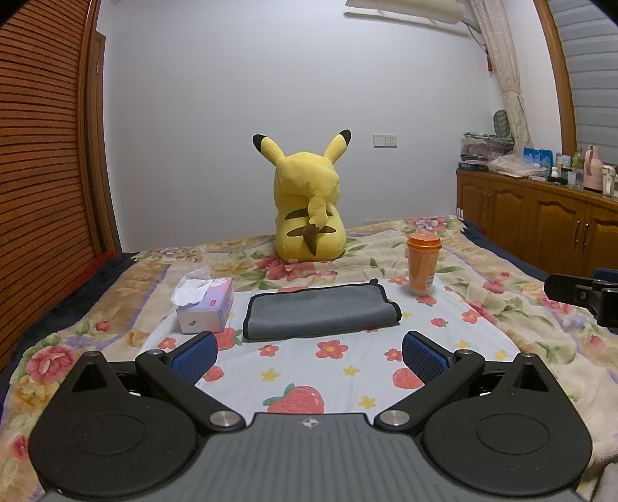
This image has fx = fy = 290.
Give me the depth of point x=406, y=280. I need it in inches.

About 28.4 inches.

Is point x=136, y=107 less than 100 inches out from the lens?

Yes.

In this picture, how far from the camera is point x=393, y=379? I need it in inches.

About 15.6 inches.

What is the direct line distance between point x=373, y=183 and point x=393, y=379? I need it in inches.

About 67.7 inches.

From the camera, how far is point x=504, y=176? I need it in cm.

About 139.7 centimeters.

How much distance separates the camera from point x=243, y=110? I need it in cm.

About 163.4 centimeters.

